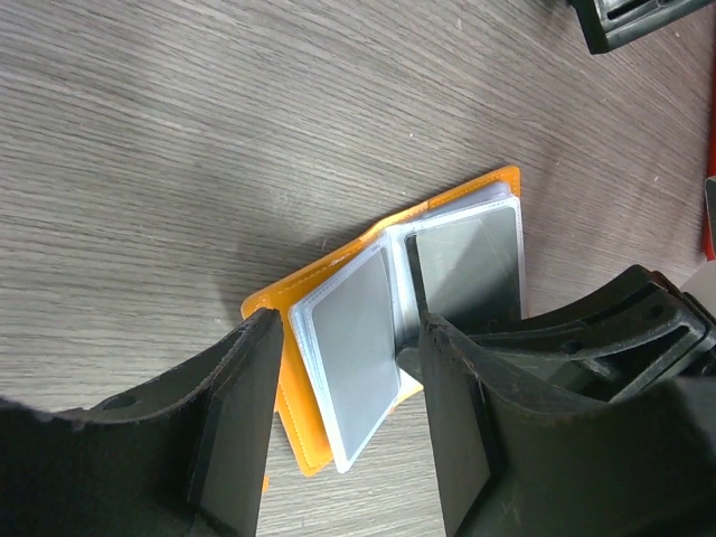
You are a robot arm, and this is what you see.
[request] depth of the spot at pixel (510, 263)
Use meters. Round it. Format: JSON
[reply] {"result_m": 0.21}
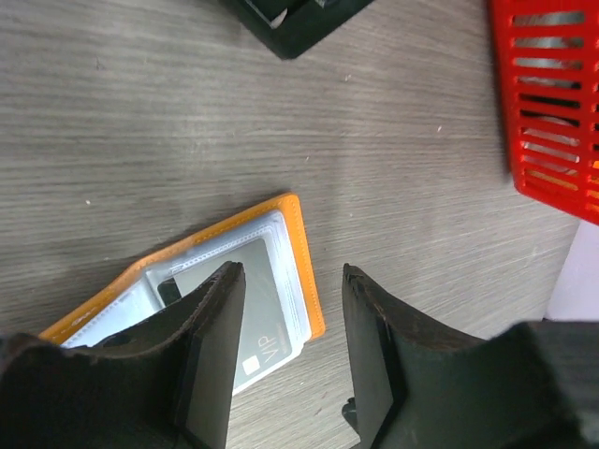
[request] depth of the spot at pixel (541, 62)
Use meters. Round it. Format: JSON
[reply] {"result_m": 0.23}
